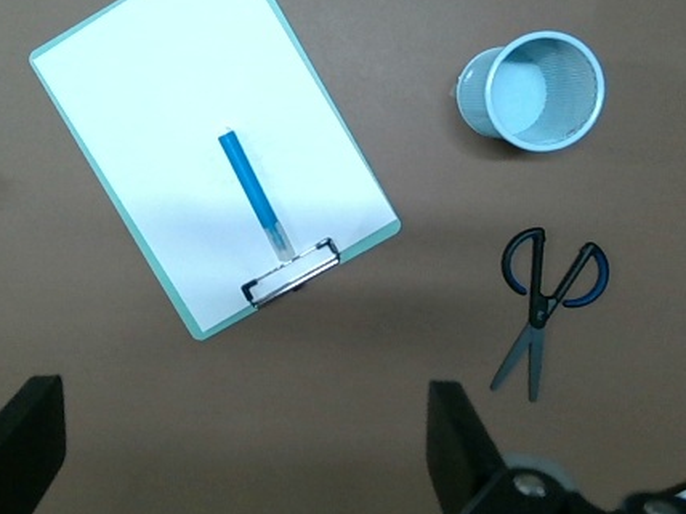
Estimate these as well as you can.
Determine the axial distance between the fingertips and the blue marker near column 250, row 188. Tell me briefly.

Looks like 39.6 cm.

how should the end effector move to reach the clipboard near column 153, row 80, relative to itself
Tell me briefly.

11.2 cm left, 9.5 cm up and 41.7 cm forward, gripper frame.

Could you tell me how far to the left or right the blue marker near column 250, row 188 is from the fingers? Tell me briefly.

2.3 cm left.

